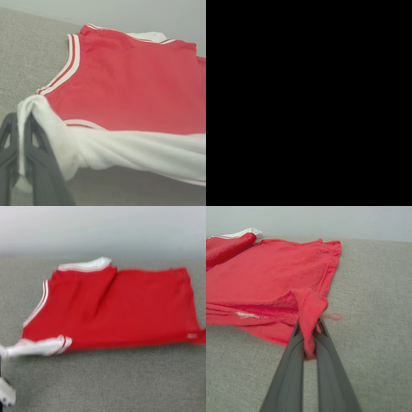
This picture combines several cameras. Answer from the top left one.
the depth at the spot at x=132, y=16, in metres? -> approximately 0.591 m
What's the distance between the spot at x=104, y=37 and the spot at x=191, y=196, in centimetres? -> approximately 23.7 cm
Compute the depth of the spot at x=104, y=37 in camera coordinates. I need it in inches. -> approximately 13.9 in
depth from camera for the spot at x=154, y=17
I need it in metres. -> approximately 0.602 m
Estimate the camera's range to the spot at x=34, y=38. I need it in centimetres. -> approximately 30.9 cm
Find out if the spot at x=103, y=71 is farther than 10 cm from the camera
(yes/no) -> yes
